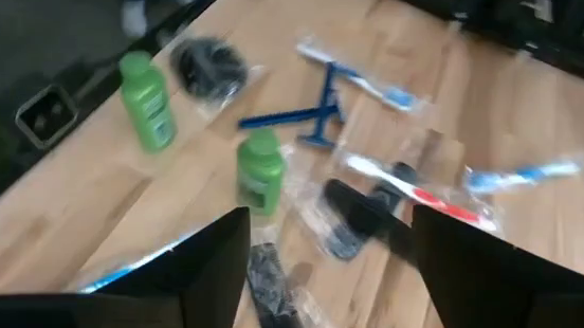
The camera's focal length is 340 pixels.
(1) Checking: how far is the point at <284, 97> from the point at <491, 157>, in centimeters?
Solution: 24.6 centimeters
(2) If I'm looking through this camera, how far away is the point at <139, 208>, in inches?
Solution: 11.8 inches
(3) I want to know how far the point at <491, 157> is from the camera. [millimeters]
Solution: 382 millimeters
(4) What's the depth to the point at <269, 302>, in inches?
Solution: 10.6 inches
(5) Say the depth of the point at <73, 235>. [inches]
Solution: 11.1 inches
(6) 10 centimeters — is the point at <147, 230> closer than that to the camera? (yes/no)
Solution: no
